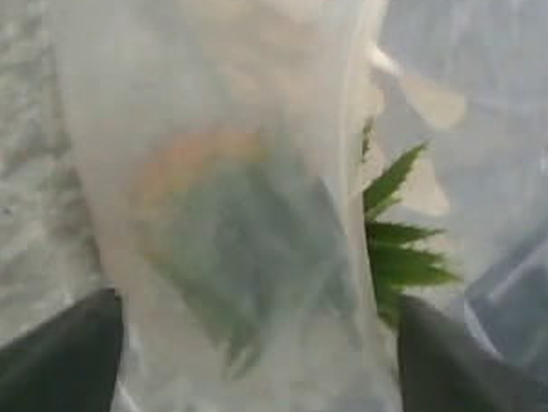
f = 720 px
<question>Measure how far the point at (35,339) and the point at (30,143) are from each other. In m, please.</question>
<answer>0.255 meters</answer>
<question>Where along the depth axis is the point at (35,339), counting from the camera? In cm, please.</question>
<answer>11.3 centimeters</answer>
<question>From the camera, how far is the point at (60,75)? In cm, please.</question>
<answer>36.1 centimeters</answer>
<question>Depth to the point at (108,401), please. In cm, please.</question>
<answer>13.8 centimeters</answer>
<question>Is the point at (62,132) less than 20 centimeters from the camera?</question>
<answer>no</answer>
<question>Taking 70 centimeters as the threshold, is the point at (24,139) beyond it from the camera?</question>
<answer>no</answer>
